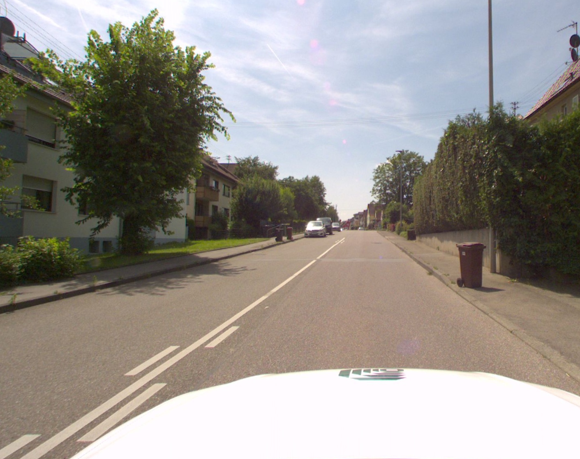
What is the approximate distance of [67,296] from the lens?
933 cm

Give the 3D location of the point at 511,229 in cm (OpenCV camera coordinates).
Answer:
(532, 2, 872)

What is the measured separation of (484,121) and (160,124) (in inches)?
458

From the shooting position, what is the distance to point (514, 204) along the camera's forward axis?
8.73 metres

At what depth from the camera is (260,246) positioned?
23.5 m

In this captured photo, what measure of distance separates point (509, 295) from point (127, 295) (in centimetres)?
773

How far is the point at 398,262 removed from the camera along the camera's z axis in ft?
47.0

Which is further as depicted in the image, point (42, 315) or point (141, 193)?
point (141, 193)

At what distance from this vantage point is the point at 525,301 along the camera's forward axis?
20.7ft

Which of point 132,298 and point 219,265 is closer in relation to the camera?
point 132,298

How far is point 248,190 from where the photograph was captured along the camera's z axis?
3871 cm

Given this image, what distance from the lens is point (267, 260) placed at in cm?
1588

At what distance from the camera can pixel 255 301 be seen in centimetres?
783

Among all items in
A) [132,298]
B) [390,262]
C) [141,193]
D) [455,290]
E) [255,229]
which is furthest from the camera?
[255,229]

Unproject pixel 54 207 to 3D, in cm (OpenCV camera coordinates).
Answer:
(-971, -97, 1924)

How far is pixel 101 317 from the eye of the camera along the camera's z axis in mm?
7270

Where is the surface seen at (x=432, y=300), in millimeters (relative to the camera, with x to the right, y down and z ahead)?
(2695, 1325, 7164)

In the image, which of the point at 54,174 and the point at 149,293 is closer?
the point at 149,293

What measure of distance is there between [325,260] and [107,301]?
8.07 metres

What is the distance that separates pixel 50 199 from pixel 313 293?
1520 centimetres

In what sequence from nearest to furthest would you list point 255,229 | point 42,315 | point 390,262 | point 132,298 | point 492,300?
point 492,300 < point 42,315 < point 132,298 < point 390,262 < point 255,229

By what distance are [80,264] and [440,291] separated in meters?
9.27

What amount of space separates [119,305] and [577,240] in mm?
9911
